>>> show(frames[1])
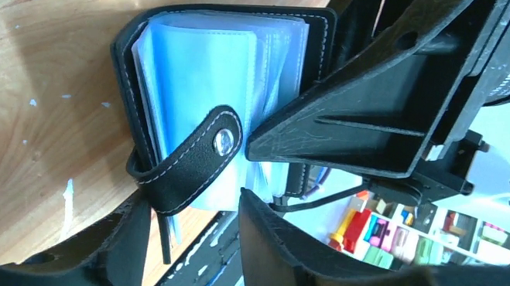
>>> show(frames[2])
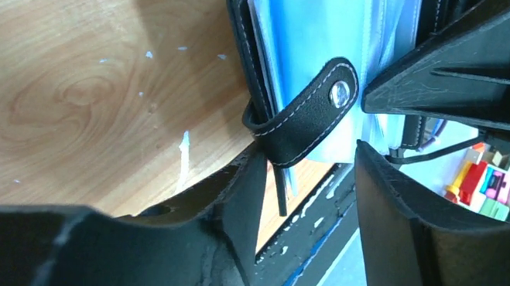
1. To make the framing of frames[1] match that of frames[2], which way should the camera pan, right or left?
left
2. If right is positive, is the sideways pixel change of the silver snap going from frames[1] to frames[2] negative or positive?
positive
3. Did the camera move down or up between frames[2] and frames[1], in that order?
up
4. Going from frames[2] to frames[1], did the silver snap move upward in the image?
no
